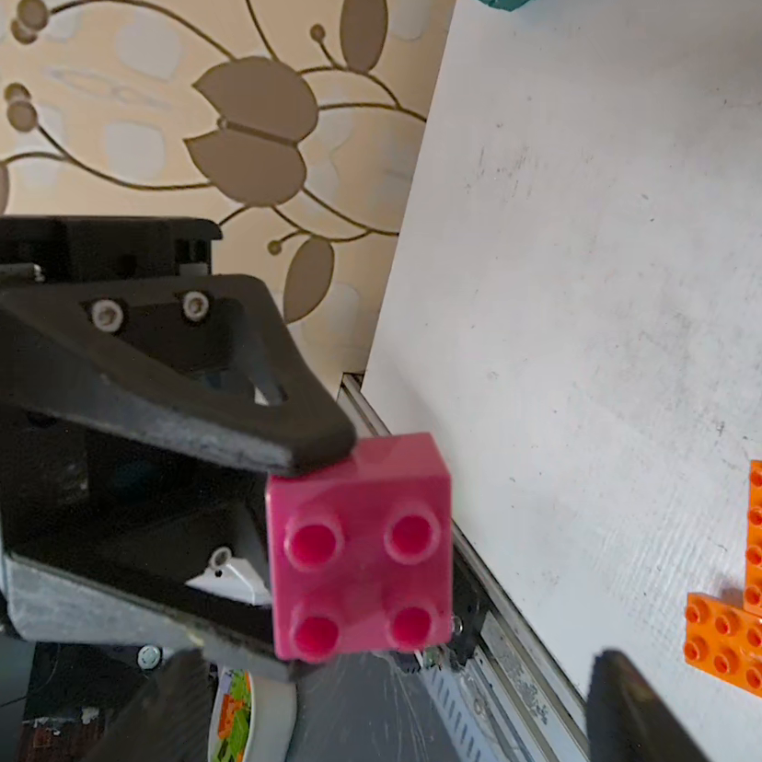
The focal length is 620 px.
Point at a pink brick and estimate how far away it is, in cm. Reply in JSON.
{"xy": [359, 519], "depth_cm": 10.5}
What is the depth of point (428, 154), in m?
0.673
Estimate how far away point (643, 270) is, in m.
0.376
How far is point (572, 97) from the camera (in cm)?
45.7
